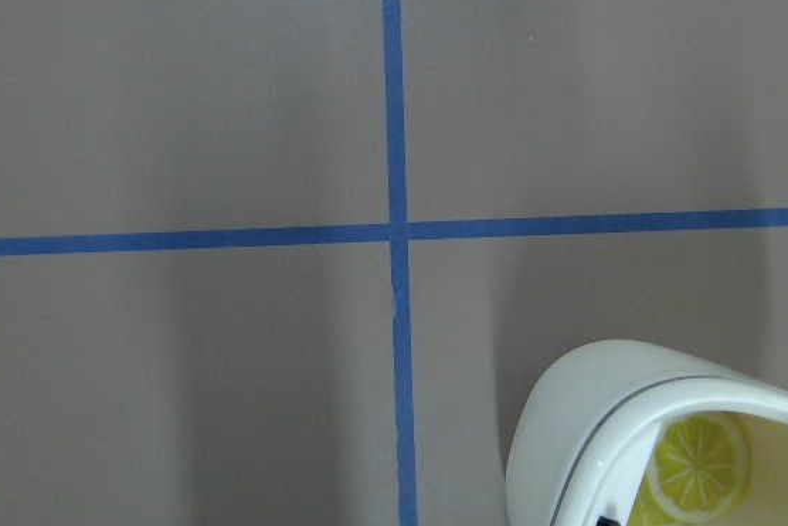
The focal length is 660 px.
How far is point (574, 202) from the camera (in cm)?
36.2
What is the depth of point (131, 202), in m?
0.371
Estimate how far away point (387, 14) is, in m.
0.368
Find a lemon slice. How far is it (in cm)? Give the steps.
Position in the image: (698, 468)
Edge pixels: (649, 485), (748, 453)
Size in pixels = sqrt((748 - 649)^2 + (485 - 453)^2) = 104 px
Actual size: about 5.6 cm
Distance = focal length * actual size / size in pixels = 660 * 5.6 / 104 = 35.5 cm
